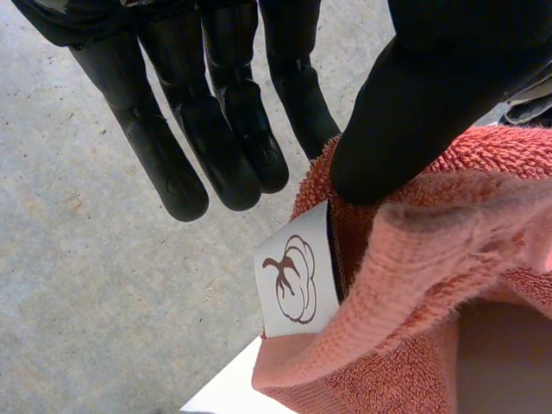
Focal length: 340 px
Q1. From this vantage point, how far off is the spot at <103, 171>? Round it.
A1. 62 cm.

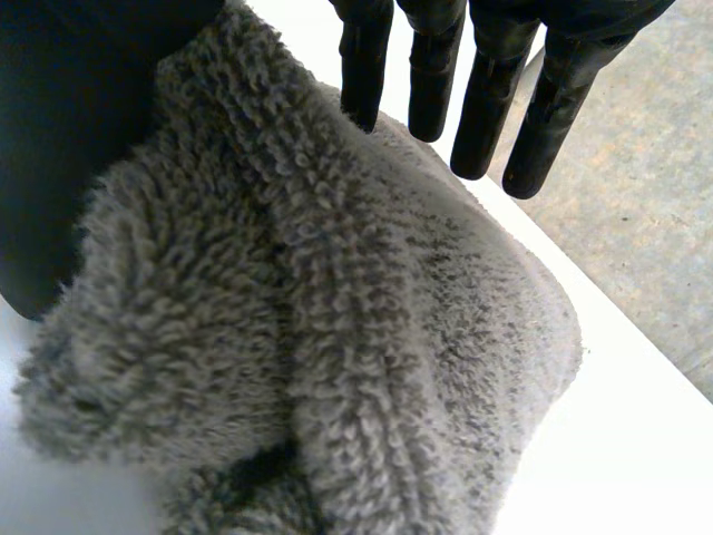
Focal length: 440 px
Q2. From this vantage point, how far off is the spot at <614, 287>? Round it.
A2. 66 cm.

